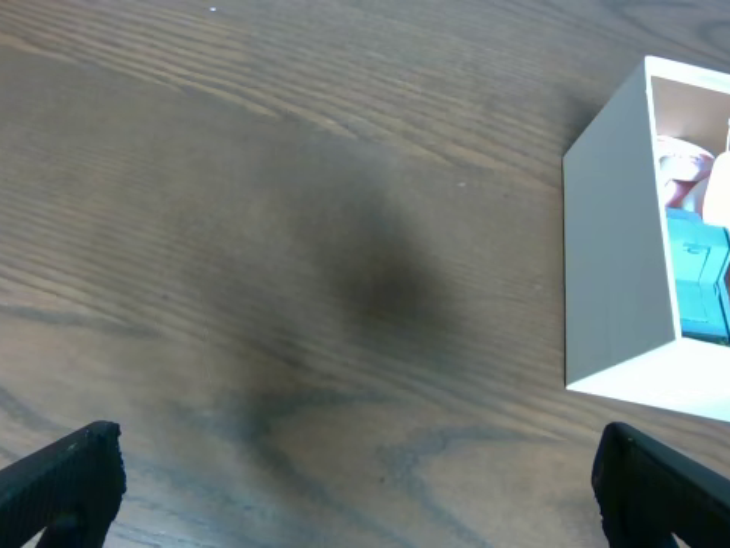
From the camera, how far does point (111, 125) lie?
34.5cm

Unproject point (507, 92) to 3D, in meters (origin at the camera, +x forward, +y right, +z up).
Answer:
(0.416, 0.119, 0.152)

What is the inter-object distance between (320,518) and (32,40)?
399 mm

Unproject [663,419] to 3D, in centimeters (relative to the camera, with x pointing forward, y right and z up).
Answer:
(31.5, 18.9, -9.2)

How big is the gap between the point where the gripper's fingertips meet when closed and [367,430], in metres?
0.20

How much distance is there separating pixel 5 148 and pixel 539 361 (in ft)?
1.25

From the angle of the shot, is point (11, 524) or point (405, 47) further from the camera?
point (405, 47)

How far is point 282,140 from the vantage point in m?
0.36

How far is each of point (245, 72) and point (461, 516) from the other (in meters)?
0.34

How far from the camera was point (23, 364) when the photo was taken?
10.67 inches

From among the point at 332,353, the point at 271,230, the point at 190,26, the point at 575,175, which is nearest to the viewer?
the point at 332,353

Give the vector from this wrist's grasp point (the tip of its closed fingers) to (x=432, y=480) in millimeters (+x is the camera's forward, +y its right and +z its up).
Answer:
(184, 42, -83)

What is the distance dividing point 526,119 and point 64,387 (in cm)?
38.0

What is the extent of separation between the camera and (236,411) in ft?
0.91

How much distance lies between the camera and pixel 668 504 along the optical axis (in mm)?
71

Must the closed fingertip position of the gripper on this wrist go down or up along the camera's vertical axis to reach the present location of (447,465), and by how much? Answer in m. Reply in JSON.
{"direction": "down", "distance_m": 0.076}

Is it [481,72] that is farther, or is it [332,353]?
[481,72]

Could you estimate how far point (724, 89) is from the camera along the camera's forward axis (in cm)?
30.9

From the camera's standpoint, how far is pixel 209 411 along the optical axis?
276 millimetres

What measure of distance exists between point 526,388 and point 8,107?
40.2 cm

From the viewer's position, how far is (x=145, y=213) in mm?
320

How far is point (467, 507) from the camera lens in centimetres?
27.6

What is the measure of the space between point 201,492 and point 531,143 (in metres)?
0.34

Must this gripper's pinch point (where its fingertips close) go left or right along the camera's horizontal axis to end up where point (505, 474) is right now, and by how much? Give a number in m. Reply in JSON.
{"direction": "right", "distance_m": 0.085}

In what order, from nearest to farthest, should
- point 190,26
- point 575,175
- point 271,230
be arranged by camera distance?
point 271,230
point 575,175
point 190,26

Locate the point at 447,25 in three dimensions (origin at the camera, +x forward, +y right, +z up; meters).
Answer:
(0.440, 0.073, 0.221)
